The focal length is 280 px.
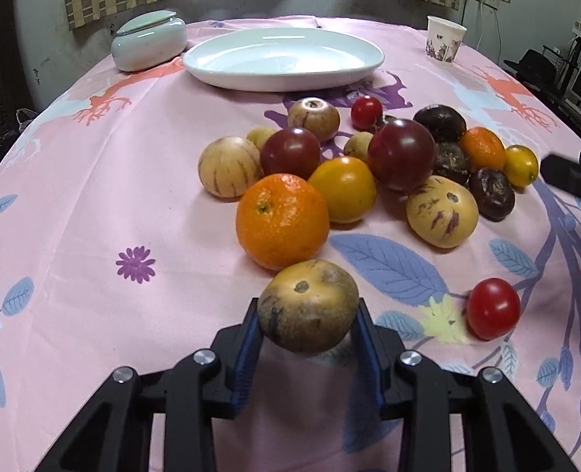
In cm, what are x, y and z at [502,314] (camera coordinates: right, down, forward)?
(10.4, 4.0, 10.5)

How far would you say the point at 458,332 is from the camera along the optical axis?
121 millimetres

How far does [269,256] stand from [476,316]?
0.352ft

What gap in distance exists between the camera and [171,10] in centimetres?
74.2

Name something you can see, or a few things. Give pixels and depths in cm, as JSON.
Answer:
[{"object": "white oval plate", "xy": [284, 58], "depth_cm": 33.3}, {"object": "pink-clothed desk", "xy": [79, 236], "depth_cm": 15.6}]

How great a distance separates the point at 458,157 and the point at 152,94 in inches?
13.05

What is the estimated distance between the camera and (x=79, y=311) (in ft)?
0.41

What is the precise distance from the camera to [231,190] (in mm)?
168

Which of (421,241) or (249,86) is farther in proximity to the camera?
(249,86)

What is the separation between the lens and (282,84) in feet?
0.78

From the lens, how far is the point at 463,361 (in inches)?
4.35

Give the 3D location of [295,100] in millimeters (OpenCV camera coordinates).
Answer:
(3, -133, 253)

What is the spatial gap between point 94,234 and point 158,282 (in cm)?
7.0

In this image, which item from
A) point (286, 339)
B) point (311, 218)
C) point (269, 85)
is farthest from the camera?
point (269, 85)

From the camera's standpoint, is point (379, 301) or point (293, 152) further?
point (293, 152)

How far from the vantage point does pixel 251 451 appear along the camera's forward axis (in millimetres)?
90

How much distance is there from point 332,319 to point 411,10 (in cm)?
127.9

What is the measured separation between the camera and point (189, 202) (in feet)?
0.58
